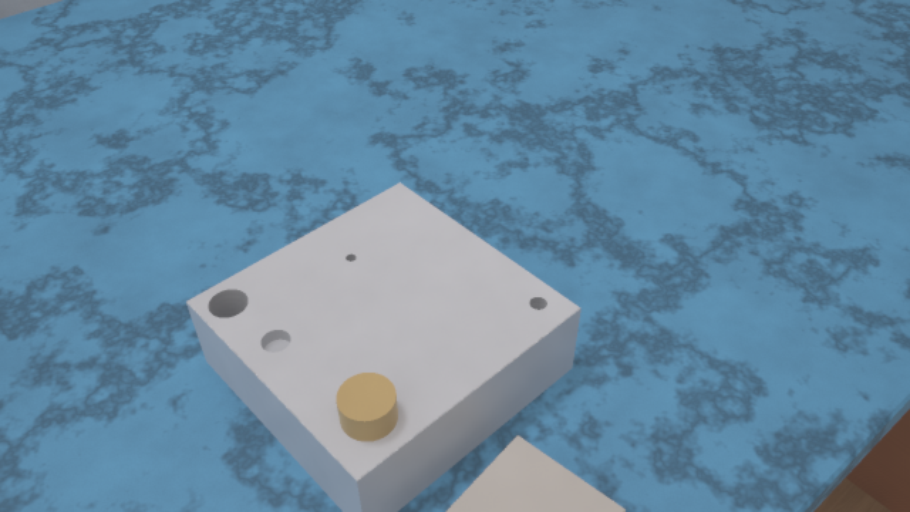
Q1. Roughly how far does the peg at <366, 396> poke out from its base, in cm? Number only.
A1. 1.5

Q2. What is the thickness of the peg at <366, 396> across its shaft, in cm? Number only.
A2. 2.7

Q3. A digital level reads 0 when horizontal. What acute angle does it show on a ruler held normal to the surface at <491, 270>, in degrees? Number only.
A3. 90

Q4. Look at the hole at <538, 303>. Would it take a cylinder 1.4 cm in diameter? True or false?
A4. false

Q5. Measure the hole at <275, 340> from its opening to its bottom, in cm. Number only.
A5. 0.7

